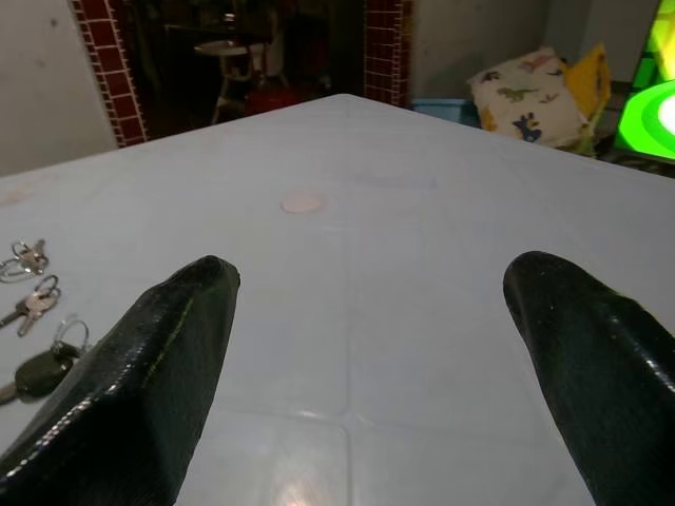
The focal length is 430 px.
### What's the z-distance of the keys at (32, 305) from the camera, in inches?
14.2in

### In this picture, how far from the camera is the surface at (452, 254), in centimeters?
39.9cm

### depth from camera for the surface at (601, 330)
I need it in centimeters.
6.9cm

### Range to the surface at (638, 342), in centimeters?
6.4cm

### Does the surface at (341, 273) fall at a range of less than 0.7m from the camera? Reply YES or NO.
YES

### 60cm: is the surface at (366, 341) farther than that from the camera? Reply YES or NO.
NO

